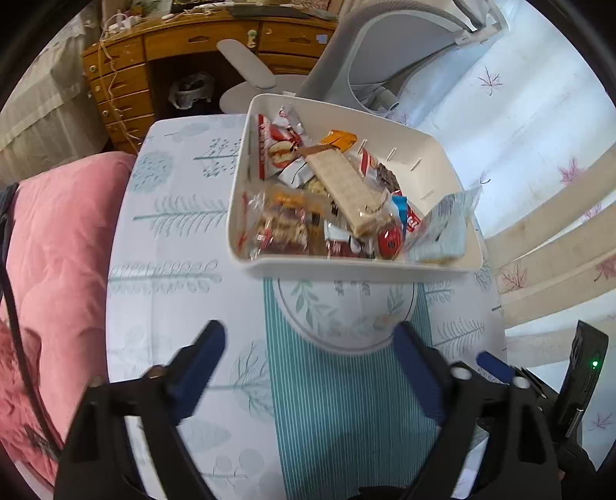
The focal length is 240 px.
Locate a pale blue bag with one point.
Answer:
(442, 230)

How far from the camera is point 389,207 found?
0.279 meters

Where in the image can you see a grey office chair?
(385, 46)

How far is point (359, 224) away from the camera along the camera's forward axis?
0.258m

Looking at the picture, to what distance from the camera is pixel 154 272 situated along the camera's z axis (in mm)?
241

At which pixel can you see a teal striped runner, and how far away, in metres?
[346,404], 0.241 metres

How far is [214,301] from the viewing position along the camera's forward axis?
249mm

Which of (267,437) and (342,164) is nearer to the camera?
(267,437)

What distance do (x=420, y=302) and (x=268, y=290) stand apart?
8.35 inches

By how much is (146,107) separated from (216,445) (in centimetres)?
131.2

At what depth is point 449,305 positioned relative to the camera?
322 mm

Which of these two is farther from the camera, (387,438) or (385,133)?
(385,133)

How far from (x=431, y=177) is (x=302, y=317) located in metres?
0.320

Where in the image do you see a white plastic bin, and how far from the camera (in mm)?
(442,161), 325 mm

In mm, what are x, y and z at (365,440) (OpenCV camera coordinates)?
(73, 224, 227)

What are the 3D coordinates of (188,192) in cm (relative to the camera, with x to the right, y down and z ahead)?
(-16.2, -9.3, 28.6)

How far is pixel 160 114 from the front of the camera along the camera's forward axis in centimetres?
89.4

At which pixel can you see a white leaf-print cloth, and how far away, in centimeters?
[173,250], 25.6 centimeters

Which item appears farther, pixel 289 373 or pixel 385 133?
pixel 385 133

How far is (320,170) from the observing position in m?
0.266

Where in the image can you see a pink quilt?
(57, 250)

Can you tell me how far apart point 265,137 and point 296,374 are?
290mm

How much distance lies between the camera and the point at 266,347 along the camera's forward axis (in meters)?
0.245
